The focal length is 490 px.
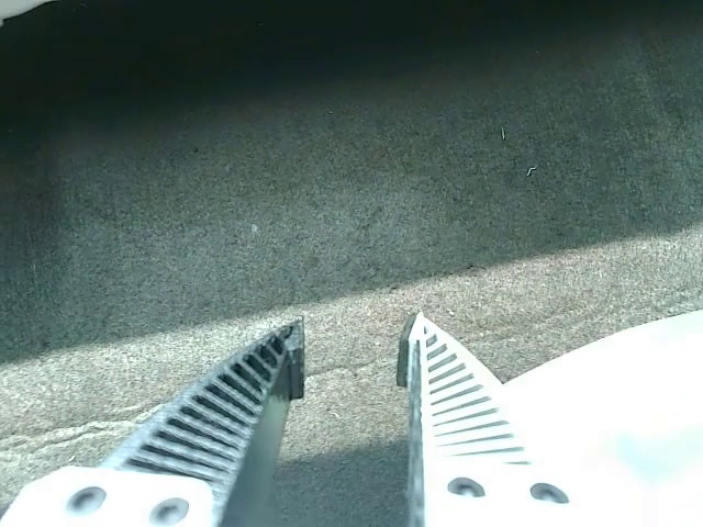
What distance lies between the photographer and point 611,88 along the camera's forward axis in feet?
1.203

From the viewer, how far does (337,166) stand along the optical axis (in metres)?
0.351

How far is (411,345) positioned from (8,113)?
37.5cm

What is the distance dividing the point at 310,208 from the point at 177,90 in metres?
0.135

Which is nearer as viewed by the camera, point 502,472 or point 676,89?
point 502,472

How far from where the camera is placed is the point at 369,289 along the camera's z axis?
0.328 metres

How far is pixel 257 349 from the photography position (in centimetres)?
12.3

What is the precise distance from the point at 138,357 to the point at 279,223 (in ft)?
0.406

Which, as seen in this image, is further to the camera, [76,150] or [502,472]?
[76,150]

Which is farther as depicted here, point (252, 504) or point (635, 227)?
point (635, 227)

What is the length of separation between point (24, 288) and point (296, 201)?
0.186 m

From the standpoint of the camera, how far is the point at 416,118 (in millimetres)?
361

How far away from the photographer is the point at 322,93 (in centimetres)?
36.6

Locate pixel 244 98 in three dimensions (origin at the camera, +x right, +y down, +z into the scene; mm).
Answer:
(-79, -121, 365)

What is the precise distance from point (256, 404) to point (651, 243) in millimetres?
328

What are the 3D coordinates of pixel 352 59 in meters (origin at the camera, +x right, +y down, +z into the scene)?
(0.000, -0.152, 0.373)

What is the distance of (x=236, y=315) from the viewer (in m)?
0.322

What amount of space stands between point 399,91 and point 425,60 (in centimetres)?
3.3

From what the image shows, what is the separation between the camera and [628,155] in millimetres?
354

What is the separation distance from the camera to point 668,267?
1.104ft

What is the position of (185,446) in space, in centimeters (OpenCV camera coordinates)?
(-3.0, 3.3, 8.8)
